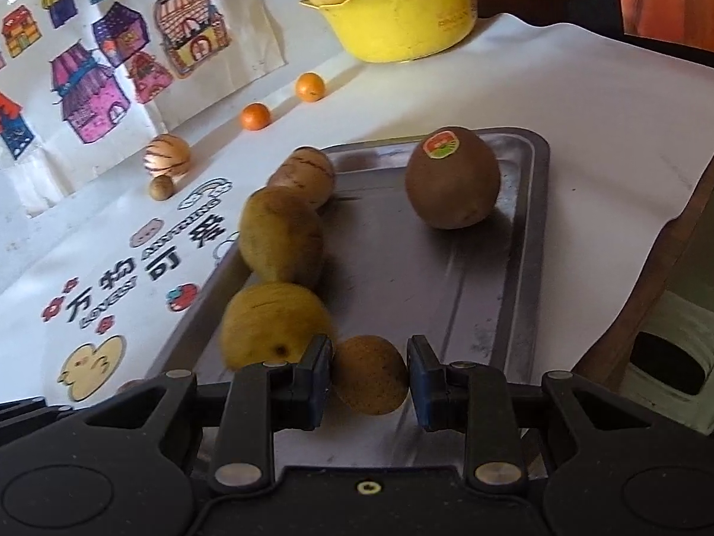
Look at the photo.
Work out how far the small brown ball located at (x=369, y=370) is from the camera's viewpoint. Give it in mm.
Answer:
approx. 131 mm
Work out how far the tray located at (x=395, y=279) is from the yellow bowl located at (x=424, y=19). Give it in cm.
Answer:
approx. 31 cm
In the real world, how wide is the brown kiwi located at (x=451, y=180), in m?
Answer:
approx. 0.05 m
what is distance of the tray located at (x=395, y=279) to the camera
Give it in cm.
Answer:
approx. 24 cm
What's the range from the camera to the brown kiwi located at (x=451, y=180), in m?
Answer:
approx. 0.23 m
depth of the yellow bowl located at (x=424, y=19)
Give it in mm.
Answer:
approx. 417 mm
